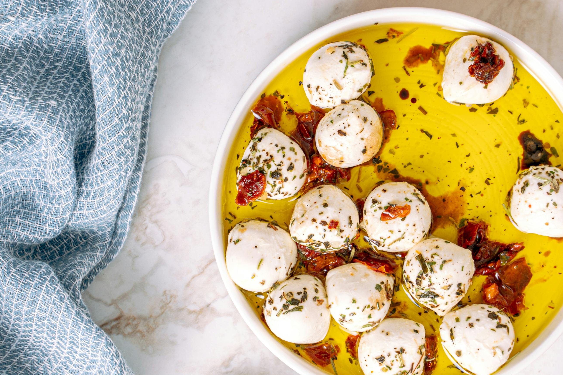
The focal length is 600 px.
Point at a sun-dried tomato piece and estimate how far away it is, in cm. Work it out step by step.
Position in the image: (486, 248)
Opposite edges: (459, 229), (506, 262)
Span in the image = √((506 - 459)² + (262 - 229)²) = 57 px
True span ≈ 2.6 cm
Depth = focal length · true span / span in the image = 600 · 2.6 / 57 = 27.4 cm
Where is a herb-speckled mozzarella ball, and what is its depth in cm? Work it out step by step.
Position in the image: (438, 274)
Opposite edges: (435, 238), (442, 315)
Span in the image = √((442 - 435)² + (315 - 238)²) = 77 px
True span ≈ 3.3 cm
Depth = focal length · true span / span in the image = 600 · 3.3 / 77 = 25.7 cm
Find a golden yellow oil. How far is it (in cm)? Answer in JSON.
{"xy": [444, 172], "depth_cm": 27.3}
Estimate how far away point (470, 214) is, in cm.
27.3
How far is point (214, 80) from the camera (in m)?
0.288
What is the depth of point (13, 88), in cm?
25.6
